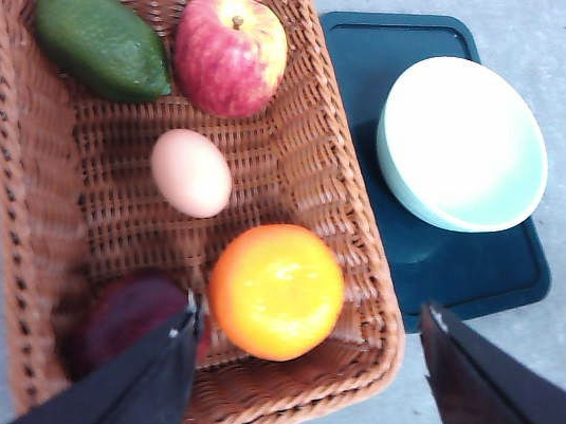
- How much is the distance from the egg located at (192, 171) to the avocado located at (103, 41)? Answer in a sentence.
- A straight line from the egg located at (192, 171) to the avocado located at (103, 41) would be 3.5 in long.
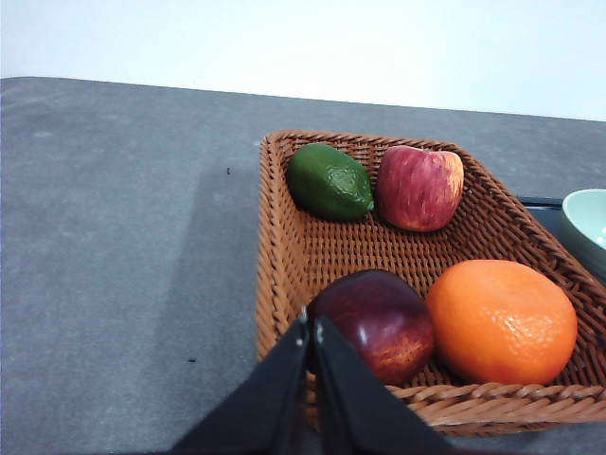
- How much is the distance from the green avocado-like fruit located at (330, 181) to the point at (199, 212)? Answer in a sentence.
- A straight line from the green avocado-like fruit located at (330, 181) to the point at (199, 212) would be 4.9 in long.
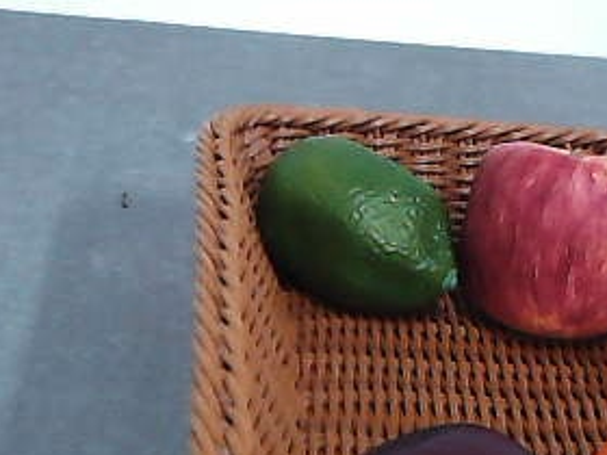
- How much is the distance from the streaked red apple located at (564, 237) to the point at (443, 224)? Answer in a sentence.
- A straight line from the streaked red apple located at (564, 237) to the point at (443, 224) would be 1.8 in long.
